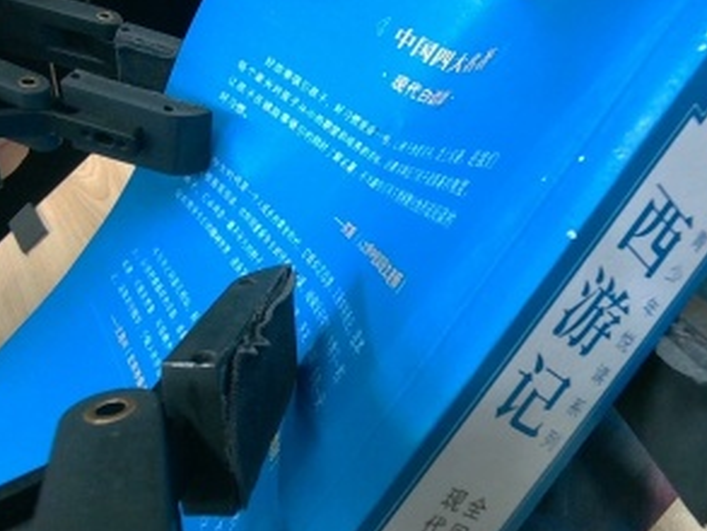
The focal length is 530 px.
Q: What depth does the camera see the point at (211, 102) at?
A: approximately 17.6 centimeters
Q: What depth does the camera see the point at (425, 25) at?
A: approximately 12.8 centimeters
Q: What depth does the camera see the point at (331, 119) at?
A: approximately 14.3 centimeters
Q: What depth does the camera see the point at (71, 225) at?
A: approximately 35.7 centimeters
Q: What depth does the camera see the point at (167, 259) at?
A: approximately 17.5 centimeters
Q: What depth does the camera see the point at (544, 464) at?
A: approximately 7.1 centimeters
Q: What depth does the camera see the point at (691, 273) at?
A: approximately 6.6 centimeters
